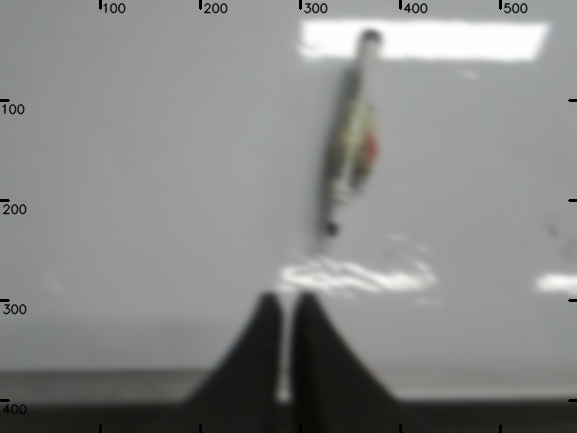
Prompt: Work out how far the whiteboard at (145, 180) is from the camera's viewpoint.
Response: Its depth is about 28.0 cm.

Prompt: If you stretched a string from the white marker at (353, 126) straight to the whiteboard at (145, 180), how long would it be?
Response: 13.5 cm

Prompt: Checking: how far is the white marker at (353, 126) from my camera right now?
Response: The depth is 27.7 cm.

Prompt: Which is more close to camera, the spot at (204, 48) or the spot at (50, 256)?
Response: The spot at (50, 256), I think.

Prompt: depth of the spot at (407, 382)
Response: That's 26.5 cm.

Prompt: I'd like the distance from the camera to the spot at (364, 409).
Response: Somewhere near 6.7 cm.

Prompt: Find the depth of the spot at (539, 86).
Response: The depth is 31.7 cm.

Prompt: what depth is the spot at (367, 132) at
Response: 28.1 cm.

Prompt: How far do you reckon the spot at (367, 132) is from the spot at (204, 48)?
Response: Estimated: 12.6 cm.

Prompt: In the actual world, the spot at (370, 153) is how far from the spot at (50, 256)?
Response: It's about 20.3 cm.

